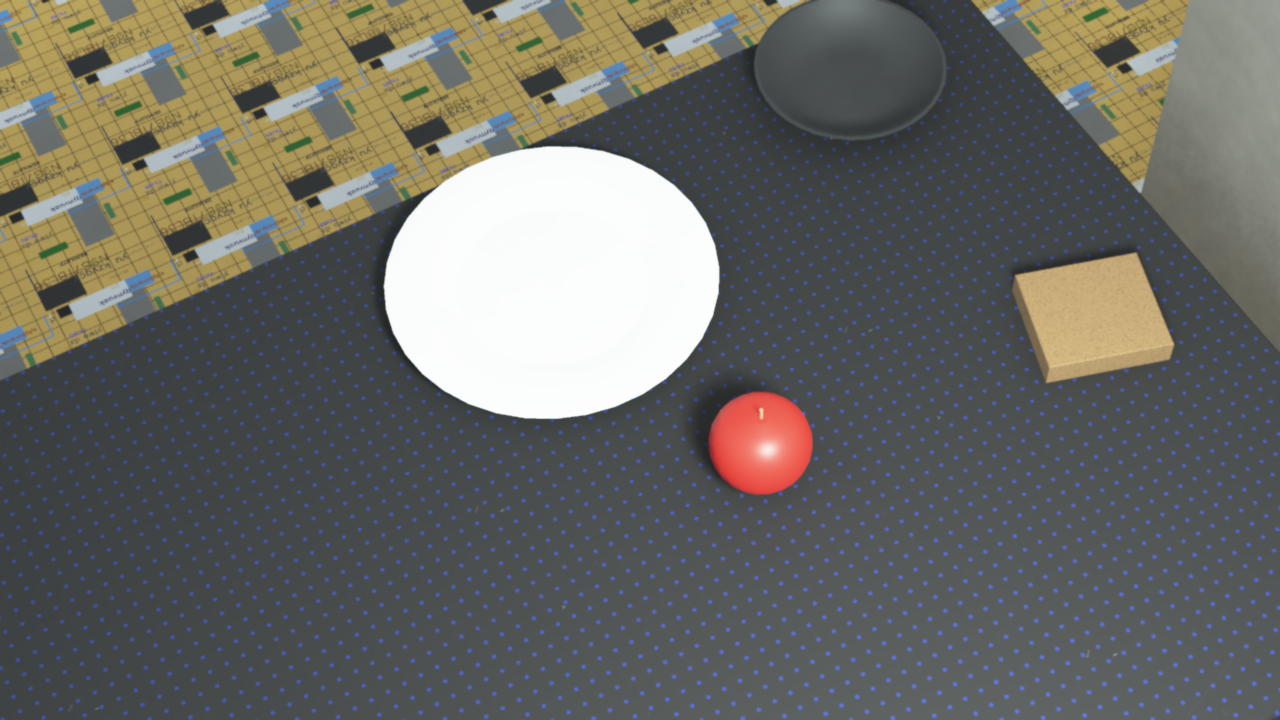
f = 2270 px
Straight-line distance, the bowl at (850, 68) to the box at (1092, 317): 0.31 meters.
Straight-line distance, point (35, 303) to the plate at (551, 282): 1.21 meters.
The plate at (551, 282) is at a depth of 1.74 meters.
